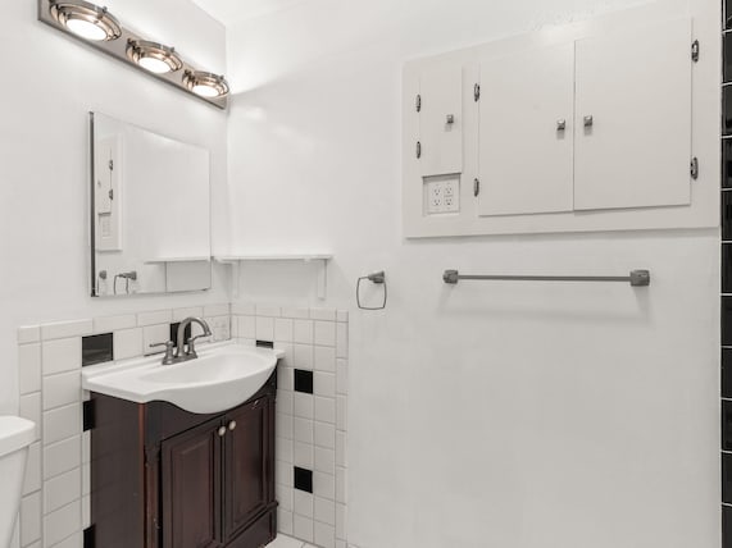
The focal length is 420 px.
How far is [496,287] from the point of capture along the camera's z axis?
5.13 feet

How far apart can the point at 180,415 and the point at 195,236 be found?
2.85 ft

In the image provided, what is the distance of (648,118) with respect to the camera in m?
1.31

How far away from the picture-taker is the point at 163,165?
186 centimetres

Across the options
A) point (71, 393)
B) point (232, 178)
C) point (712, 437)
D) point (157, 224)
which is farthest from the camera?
point (232, 178)

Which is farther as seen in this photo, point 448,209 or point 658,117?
point 448,209

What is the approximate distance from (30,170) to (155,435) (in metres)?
0.97

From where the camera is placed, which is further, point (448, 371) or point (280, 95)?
point (280, 95)

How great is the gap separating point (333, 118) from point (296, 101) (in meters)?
0.24

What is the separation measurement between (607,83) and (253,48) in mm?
1628

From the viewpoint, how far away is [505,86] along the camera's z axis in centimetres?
151

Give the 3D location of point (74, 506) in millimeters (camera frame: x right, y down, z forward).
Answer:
(-1027, 823, 1518)

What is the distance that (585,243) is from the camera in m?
1.42

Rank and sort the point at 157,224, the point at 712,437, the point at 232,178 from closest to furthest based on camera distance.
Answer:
1. the point at 712,437
2. the point at 157,224
3. the point at 232,178

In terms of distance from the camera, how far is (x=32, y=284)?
4.69 feet

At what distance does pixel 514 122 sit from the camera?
59.0 inches

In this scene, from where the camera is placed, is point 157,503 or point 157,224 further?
point 157,224

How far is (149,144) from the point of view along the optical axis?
5.90 ft

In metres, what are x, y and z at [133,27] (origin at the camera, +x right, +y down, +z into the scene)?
(-0.94, -1.01, 1.74)

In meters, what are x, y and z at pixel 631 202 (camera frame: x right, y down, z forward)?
(0.86, -0.23, 1.33)

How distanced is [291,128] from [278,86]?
0.75 ft

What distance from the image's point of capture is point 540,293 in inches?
58.7

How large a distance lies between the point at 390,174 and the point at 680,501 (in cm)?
152
